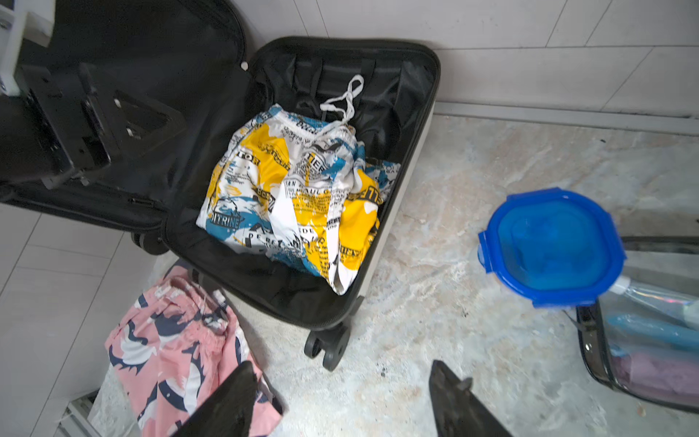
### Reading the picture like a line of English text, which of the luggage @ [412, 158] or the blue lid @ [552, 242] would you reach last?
The blue lid

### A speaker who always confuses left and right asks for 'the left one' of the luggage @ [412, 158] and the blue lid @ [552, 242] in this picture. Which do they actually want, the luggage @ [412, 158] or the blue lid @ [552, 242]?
The blue lid

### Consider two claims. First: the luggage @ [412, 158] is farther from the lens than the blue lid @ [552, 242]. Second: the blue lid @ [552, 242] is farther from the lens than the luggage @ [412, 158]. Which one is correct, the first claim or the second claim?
The first claim

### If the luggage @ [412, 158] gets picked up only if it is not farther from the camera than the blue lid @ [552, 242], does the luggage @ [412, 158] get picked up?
No

